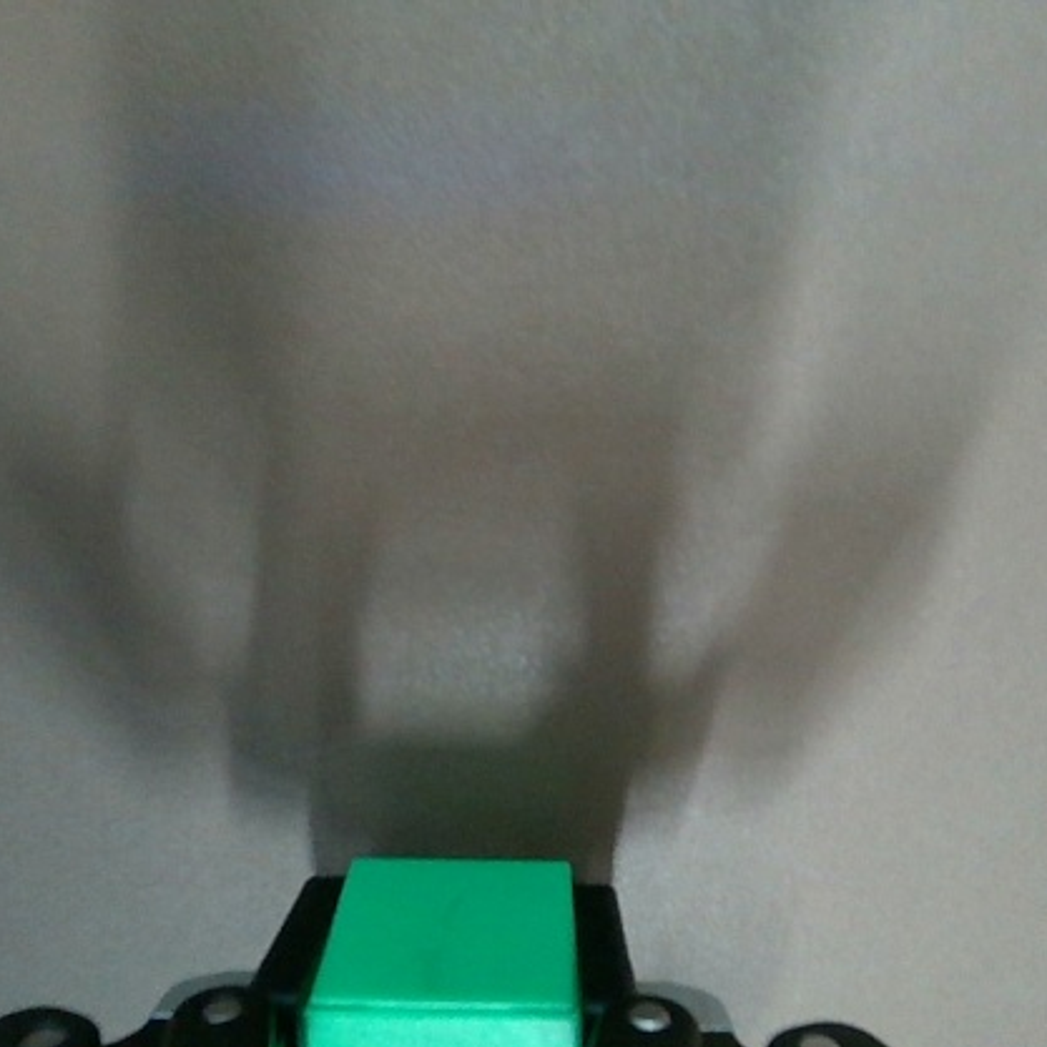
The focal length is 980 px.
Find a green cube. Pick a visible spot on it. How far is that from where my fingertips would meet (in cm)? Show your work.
Where the fingertips would meet: pixel (458, 981), depth: about 16.4 cm
Green cube: pixel (450, 1030), depth: about 11.3 cm
Forward = object depth - fingertip depth = 11.3 - 16.4 = -5.1 cm
Right of the fingertips: about 0.2 cm
Down from the fingertips: about -1.4 cm
Straight-line distance = sqrt(forward^2 + right^2 + down^2) = sqrt((-5.1)^2 + 0.2^2 + (-1.4)^2) = 5.3 cm
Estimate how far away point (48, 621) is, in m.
0.147
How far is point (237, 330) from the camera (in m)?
0.129
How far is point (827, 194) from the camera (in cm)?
11.9
